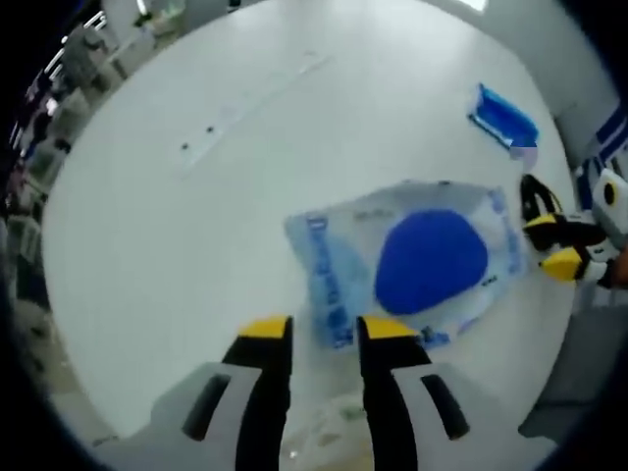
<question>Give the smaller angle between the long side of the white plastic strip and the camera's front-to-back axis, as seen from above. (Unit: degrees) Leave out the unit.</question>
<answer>45</answer>
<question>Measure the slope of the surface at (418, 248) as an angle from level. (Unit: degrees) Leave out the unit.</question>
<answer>0</answer>
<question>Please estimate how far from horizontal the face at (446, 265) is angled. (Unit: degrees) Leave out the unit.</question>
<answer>2</answer>
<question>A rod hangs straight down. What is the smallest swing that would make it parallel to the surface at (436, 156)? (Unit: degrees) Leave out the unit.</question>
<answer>90</answer>
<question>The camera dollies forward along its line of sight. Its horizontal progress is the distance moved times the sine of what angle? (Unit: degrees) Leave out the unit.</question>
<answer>14</answer>
